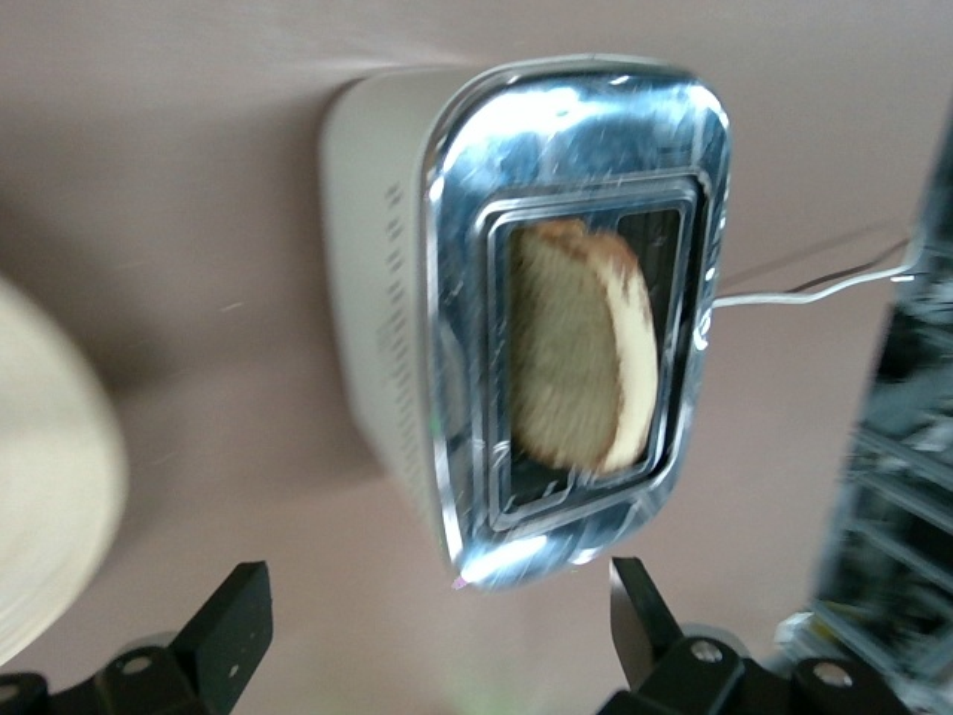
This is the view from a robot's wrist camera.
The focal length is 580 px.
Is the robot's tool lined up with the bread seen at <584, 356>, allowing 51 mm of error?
No
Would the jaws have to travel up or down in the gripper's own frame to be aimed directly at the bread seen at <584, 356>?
Up
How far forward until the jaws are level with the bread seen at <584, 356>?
About 62 mm
